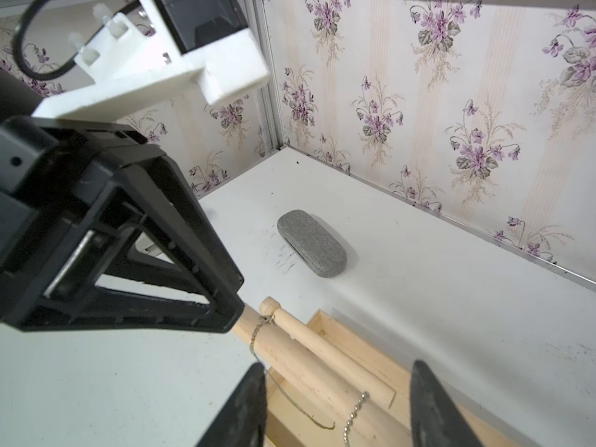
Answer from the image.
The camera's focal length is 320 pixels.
(1) Along the tool's pointing axis, how far past the tip is the grey case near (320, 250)?
A) 65.7 centimetres
B) 37.7 centimetres
Solution: B
(2) How much do the fingers need to go left or right to get in line with the grey case?
A) left by 2.1 centimetres
B) right by 2.1 centimetres
Solution: A
